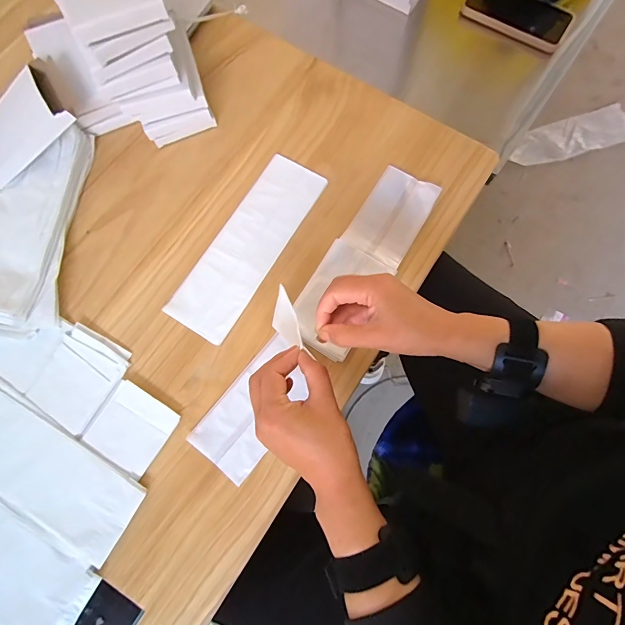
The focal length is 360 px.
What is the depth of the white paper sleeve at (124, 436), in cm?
40.1
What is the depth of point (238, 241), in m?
0.452
